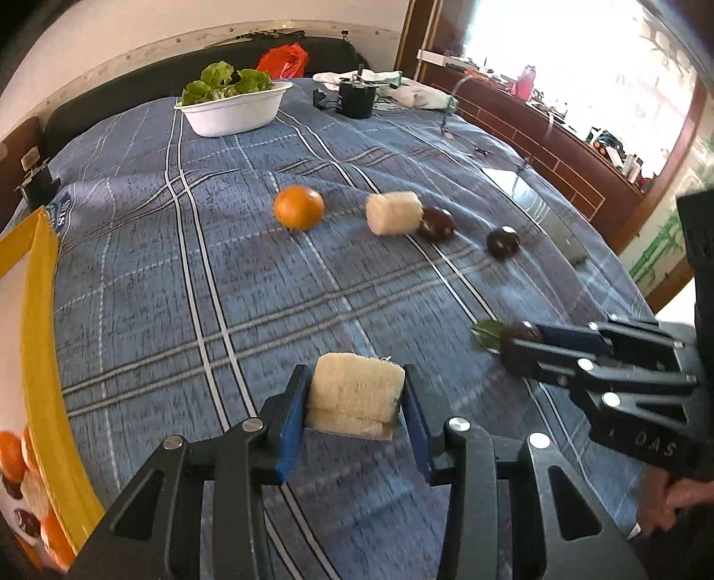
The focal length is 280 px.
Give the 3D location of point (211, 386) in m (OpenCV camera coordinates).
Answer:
(-0.072, 0.043, 0.119)

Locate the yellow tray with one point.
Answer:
(43, 313)

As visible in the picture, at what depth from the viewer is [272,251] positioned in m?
0.174

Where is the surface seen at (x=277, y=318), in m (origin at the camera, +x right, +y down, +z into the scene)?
(-0.043, 0.010, 0.147)

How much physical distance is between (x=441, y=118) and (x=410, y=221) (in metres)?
0.375

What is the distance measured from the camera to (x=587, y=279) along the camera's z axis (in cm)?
21.8

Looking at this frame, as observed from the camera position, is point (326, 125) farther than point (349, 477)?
Yes

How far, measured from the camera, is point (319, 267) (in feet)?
0.564

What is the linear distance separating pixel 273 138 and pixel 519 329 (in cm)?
30.4

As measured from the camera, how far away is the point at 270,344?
13.7 centimetres

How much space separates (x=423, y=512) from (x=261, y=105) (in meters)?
0.381

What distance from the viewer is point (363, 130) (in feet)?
1.030

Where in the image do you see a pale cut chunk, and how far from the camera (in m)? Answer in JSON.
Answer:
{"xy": [354, 399], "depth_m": 0.095}

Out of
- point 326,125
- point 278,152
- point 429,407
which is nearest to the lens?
point 429,407

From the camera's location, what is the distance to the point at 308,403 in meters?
0.100

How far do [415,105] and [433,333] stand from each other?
48.9 cm

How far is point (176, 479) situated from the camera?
4.9 cm

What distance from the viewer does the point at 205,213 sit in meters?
0.187

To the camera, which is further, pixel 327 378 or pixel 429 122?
pixel 429 122
